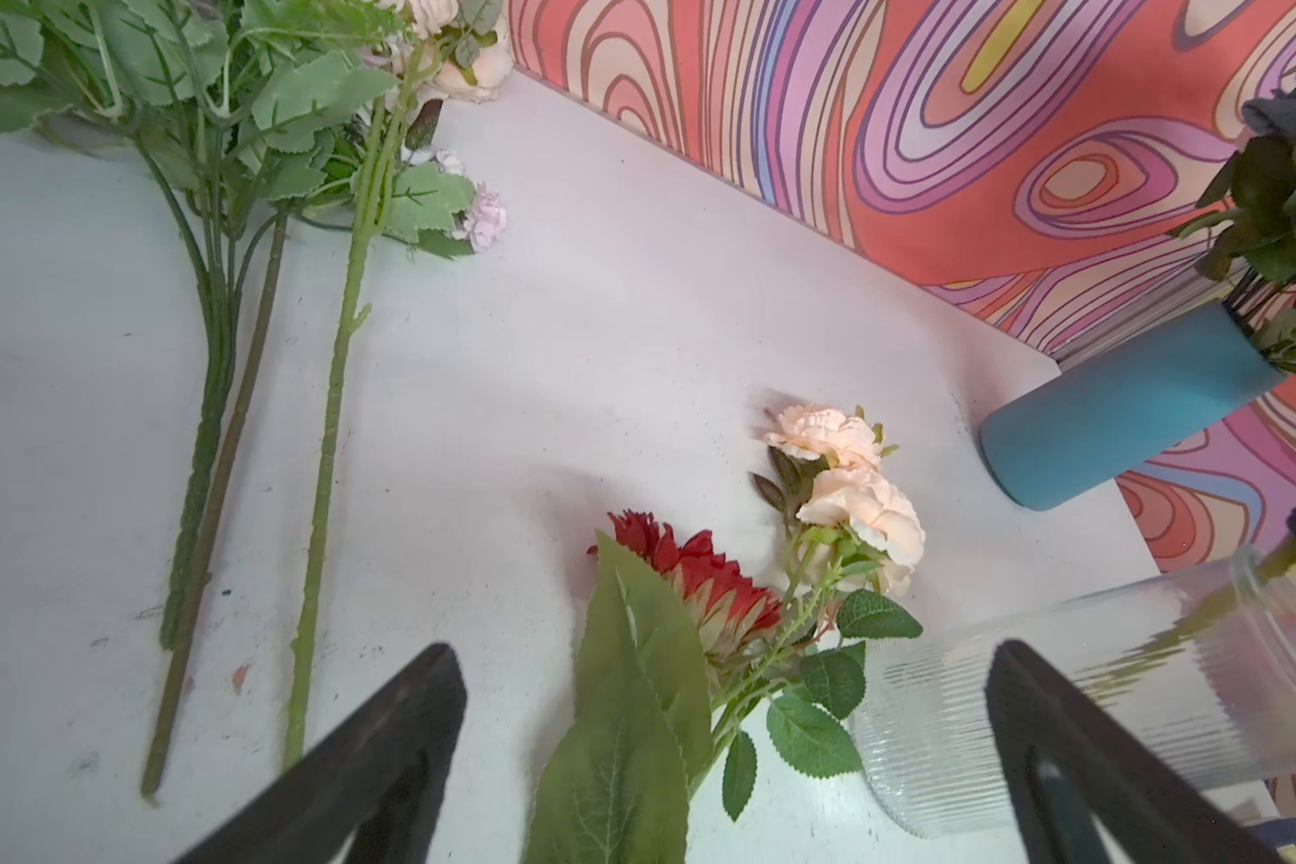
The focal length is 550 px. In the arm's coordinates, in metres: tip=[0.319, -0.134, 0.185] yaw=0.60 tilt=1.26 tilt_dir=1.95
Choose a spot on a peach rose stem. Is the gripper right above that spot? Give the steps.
Peach rose stem: at (280, 219)
Spot straight below the gripper: (456, 791)
Gap right in the image ≈ -0.141 m
Gap up in the image ≈ 0.190 m
Image right, in the arm's axes = (cos(yaw), sin(yaw)) = (cos(0.60), sin(0.60)) = (0.825, 0.565)
Image up, in the arm's axes = (-sin(yaw), cos(yaw)) = (-0.565, 0.825)
Move = gap right × image right + gap up × image up = -0.141 × (0.825, 0.565) + 0.190 × (-0.565, 0.825) = (-0.224, 0.077) m
New position = tip + move = (0.319, -0.134) + (-0.224, 0.077) = (0.095, -0.057) m
Distance to move = √((-0.224)² + 0.077²) = 0.237 m
Lined up (within 0.02 m)? 0.237 ≥ 0.02, so no
